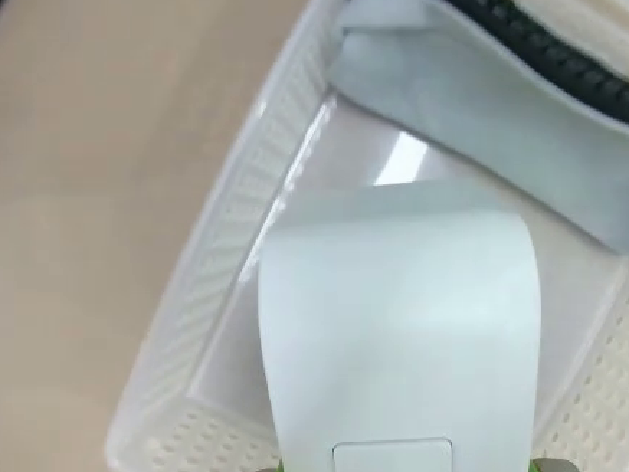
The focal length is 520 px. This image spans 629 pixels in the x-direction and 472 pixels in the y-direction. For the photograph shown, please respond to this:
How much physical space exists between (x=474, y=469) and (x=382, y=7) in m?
0.157

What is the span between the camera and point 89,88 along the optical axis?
27.3cm

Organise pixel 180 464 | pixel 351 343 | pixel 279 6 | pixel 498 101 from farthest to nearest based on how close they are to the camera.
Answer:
pixel 279 6, pixel 180 464, pixel 498 101, pixel 351 343

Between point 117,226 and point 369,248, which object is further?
point 117,226

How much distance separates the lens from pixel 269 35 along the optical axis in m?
0.265

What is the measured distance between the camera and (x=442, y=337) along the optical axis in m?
0.081

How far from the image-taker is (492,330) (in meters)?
0.079

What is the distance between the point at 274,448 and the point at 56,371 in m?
0.137

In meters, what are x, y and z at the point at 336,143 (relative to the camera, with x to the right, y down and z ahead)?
(0.011, -0.047, 0.263)

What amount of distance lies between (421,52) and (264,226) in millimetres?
122

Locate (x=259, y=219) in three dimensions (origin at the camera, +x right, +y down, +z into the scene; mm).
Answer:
(-27, -8, 255)

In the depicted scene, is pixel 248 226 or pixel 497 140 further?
pixel 248 226

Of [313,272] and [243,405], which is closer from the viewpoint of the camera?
[313,272]

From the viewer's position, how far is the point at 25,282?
0.278m

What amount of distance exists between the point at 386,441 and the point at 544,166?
169 mm

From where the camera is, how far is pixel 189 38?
0.268m

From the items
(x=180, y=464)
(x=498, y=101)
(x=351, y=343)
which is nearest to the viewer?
(x=351, y=343)

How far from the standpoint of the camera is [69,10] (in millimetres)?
274

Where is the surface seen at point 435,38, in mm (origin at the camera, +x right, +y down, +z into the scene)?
(43, -73, 179)

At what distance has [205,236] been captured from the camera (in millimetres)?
196

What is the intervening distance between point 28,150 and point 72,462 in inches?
7.47

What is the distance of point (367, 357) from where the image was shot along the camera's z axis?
83 millimetres

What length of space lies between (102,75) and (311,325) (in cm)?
24.8
